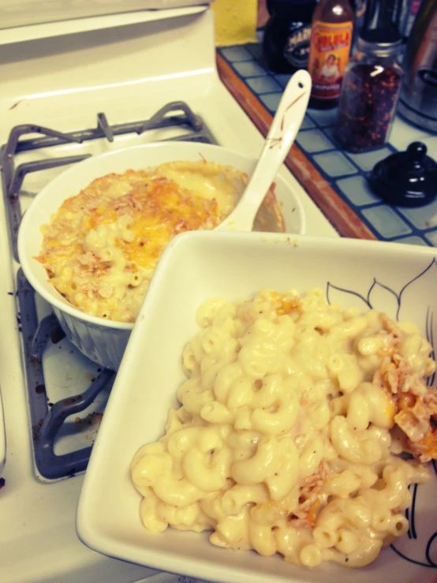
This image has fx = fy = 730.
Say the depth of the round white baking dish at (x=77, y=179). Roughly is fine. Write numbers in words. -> five hundred seventy-three millimetres
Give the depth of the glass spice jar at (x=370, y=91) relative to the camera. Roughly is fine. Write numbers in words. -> six hundred eighty-four millimetres
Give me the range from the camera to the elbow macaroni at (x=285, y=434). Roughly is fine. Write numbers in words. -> three hundred eighty-seven millimetres
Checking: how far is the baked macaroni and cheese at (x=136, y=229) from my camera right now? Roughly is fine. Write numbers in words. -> five hundred forty-five millimetres
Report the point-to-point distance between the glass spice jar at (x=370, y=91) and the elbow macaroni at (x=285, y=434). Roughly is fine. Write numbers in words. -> four hundred eleven millimetres
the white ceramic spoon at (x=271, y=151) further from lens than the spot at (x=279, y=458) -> yes
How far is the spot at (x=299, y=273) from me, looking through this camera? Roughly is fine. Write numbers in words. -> four hundred twenty-nine millimetres
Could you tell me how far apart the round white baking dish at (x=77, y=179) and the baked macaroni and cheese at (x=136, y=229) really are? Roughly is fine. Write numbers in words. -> seventy millimetres
